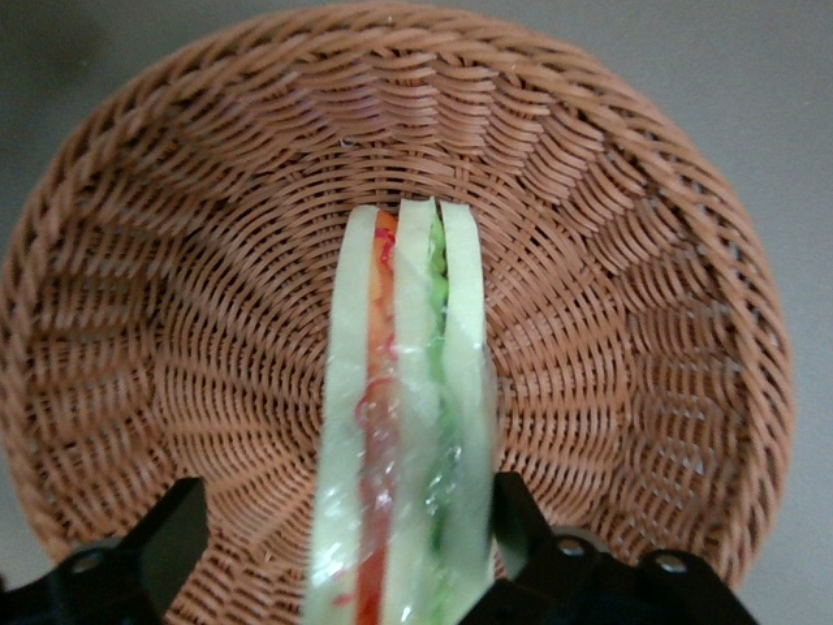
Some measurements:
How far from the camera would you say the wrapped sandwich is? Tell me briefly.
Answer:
Roughly 13.4cm from the viewpoint.
